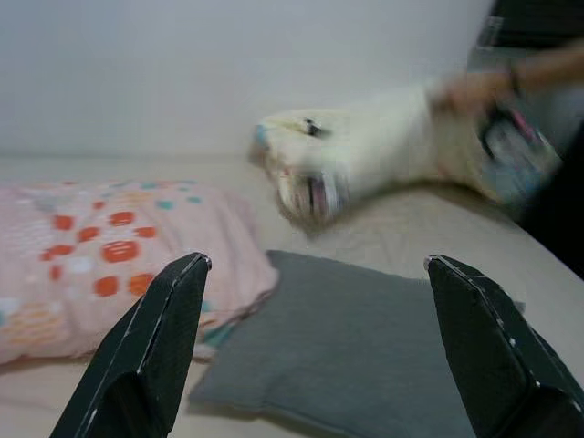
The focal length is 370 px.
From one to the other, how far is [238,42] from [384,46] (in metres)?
0.363

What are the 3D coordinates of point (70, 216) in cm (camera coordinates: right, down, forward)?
(-30.6, -0.5, 52.0)

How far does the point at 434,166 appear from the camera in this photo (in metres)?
0.920

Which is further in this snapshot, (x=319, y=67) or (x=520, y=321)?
(x=319, y=67)

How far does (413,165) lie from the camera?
922 millimetres

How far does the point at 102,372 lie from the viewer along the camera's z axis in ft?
0.219

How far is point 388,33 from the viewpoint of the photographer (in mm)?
906

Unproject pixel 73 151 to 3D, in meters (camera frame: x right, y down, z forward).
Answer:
(-0.531, -0.168, 0.913)

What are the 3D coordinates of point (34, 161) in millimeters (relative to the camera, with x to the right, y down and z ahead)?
(-608, -141, 885)

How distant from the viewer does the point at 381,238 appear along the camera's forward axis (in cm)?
80.6

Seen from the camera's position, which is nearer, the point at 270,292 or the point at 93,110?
the point at 270,292

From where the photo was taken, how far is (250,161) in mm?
1009

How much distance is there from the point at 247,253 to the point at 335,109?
57.8cm

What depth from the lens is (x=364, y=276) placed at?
0.547 meters

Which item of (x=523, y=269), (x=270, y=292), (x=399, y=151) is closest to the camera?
(x=270, y=292)

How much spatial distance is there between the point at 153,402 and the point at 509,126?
0.950 m

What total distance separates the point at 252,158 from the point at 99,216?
0.550 metres

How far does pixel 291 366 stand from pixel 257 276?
0.456 ft

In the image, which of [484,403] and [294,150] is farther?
[294,150]

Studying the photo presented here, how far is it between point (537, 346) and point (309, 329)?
1.341 ft

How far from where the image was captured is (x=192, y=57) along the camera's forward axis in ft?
2.799

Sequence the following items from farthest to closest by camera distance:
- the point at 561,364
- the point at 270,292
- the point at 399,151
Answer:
the point at 399,151, the point at 270,292, the point at 561,364

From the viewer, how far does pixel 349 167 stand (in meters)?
0.800
